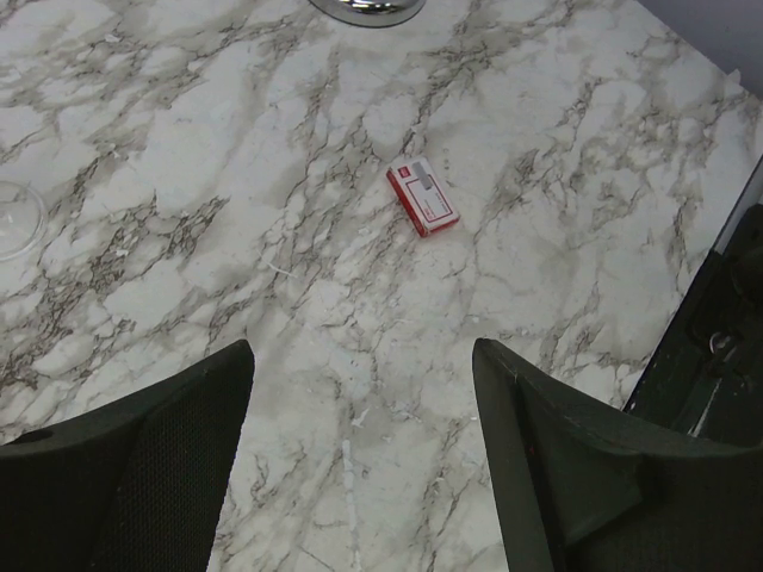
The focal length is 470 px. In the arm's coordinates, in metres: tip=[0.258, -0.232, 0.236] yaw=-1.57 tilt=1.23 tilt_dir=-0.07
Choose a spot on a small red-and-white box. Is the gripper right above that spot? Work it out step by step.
Small red-and-white box: at (417, 185)
Spot straight below the gripper: (316, 416)
Offset right in the picture ≈ 0.079 m
Offset up in the picture ≈ 0.197 m
Picture right, in the arm's axes = (cos(yaw), sin(yaw)) = (cos(-1.57), sin(-1.57)) = (0.001, -1.000)
Picture up, in the arm's axes = (-sin(yaw), cos(yaw)) = (1.000, 0.001)
Move = offset right × picture right + offset up × picture up = 0.079 × (0.001, -1.000) + 0.197 × (1.000, 0.001) = (0.197, -0.079) m
New position = tip + move = (0.258, -0.232) + (0.197, -0.079) = (0.455, -0.311) m
Distance to move = √(0.197² + (-0.079)²) = 0.212 m
Lined up (within 0.02 m)? 0.212 ≥ 0.02, so no
